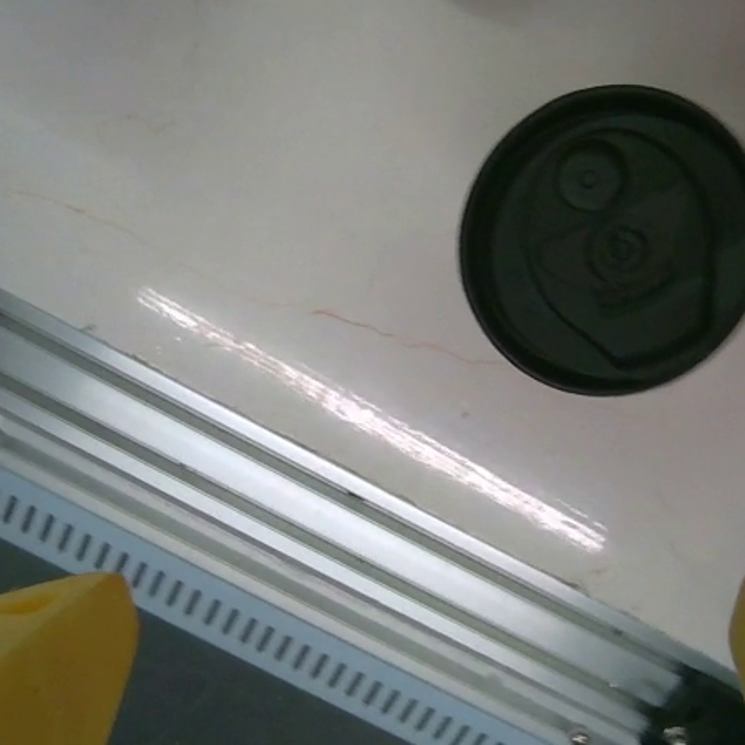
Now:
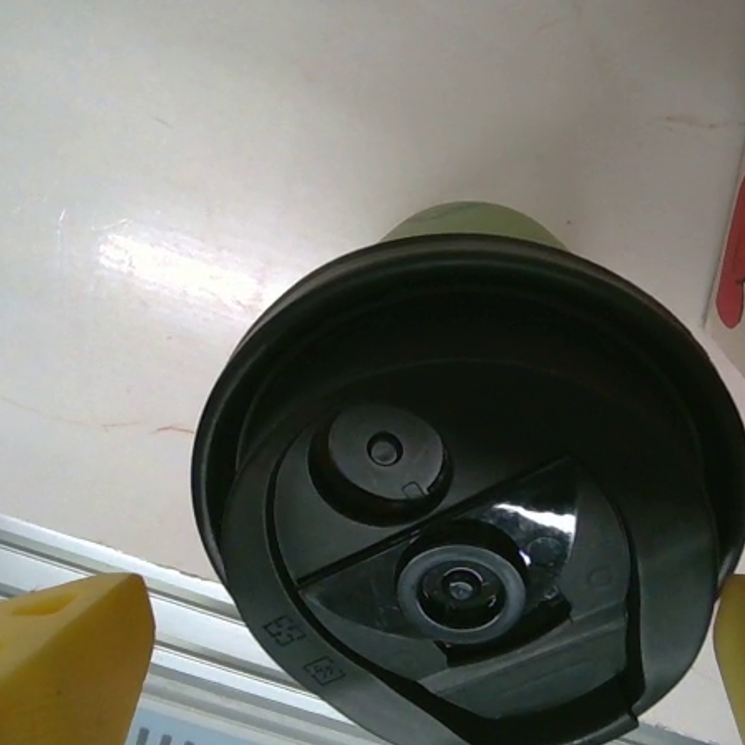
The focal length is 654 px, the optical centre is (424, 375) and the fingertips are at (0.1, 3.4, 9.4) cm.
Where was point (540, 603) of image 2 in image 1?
[658, 260]
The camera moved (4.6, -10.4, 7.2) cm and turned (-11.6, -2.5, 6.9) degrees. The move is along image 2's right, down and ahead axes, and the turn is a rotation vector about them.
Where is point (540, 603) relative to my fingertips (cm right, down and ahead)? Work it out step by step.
Same point in image 1: (658, 260)
Lens distortion: small
Corrected for the turn = (658, 260) rotated by (11.6, 2.5, -6.9) degrees = (682, 81)
Parallax in y = 81 - 603 = -522 px
Pixels from centre = 81 - 375 = -294 px
Depth = (focal length × move down - pixels from centre × move ahead) / parallax = (654 × (-10.4) - (-294) × 7.2) / (-522) = (-6801.6 - (-2116.8)) / (-522) = -4684.8 / (-522) = 9.0 cm
Right of the camera = (x - centre x) × depth / focal length = (540 - 424) × 9.0 / 654 = 1.6 cm
Down from the camera = (y - centre y) × depth / focal length = (603 - 375) × 9.0 / 654 = 3.1 cm
Offset = (right, down, depth) - fingertips = (1.6, 3.1, 9.0) - (0.1, 3.4, 9.4) = (1.5, -0.3, -0.4) cm
Between the fingers? yes
